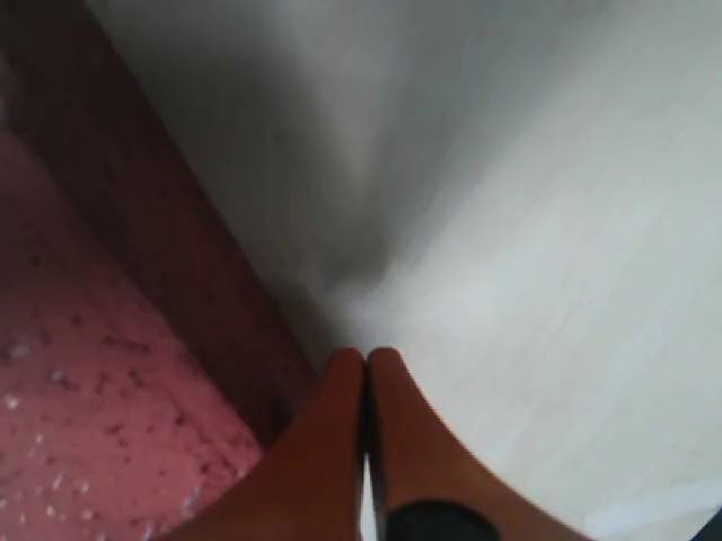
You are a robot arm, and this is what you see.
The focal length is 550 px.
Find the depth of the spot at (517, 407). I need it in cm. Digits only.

17.9

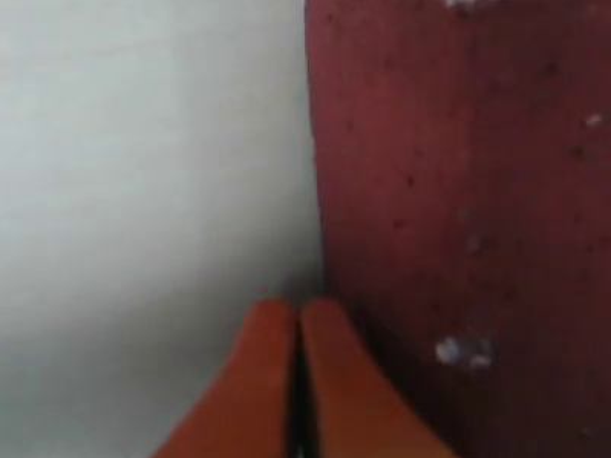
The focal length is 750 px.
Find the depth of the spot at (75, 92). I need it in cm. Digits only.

12.0

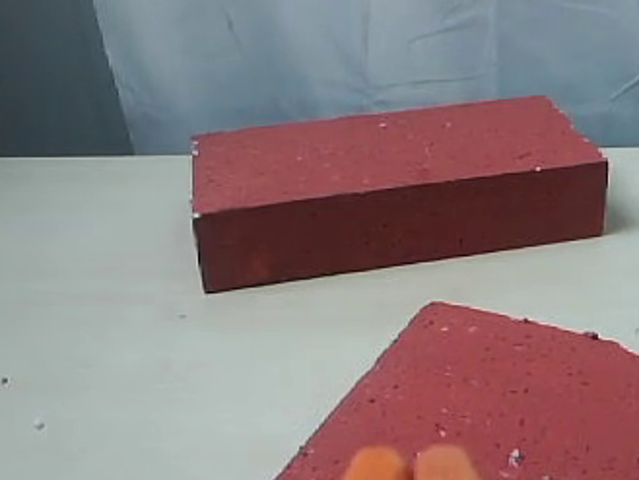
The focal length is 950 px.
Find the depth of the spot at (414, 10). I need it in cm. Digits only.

70.6

